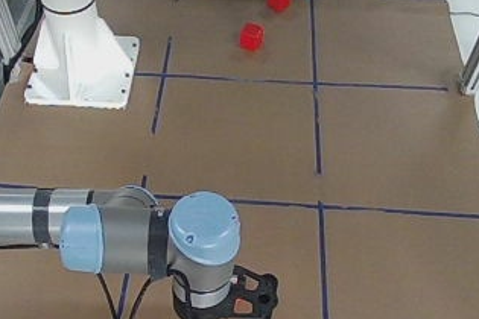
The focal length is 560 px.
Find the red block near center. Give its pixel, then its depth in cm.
(251, 35), 151.8 cm
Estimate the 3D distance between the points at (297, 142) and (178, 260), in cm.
81.3
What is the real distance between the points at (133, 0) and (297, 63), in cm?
53.9
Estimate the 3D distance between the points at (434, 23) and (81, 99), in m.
1.03
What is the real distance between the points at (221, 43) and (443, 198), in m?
0.73
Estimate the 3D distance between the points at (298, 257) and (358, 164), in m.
0.30
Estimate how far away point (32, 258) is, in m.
1.16
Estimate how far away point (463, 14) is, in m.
1.81
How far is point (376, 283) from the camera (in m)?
1.13
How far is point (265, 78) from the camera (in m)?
1.48
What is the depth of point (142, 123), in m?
1.38
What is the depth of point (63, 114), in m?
1.40
